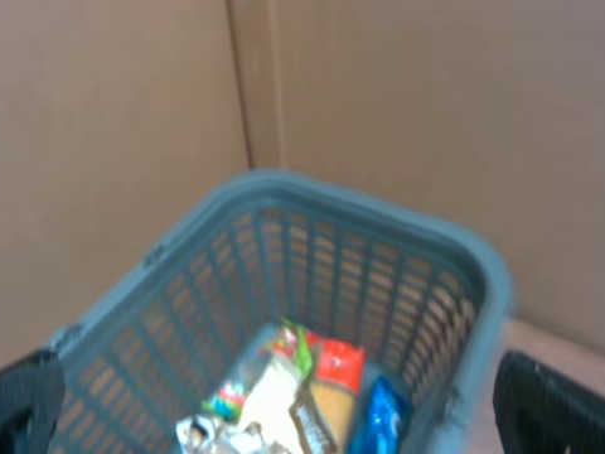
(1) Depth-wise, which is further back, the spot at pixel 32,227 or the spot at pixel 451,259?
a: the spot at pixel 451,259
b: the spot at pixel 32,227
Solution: b
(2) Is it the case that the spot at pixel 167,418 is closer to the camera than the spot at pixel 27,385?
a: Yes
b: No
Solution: b
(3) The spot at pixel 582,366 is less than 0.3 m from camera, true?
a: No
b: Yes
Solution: a
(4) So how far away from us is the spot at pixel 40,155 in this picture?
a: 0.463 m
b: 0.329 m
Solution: a
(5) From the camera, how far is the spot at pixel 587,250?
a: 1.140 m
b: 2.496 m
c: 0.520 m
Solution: c
